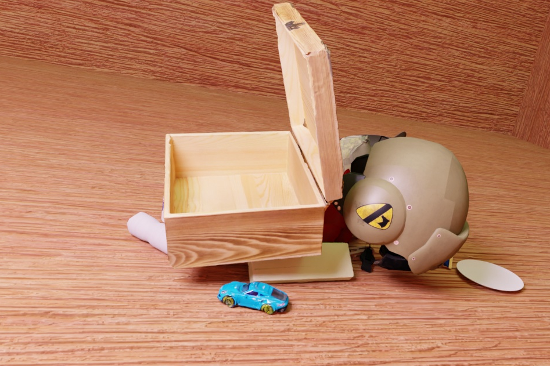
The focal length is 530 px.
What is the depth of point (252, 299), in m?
0.78
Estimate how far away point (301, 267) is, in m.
0.89
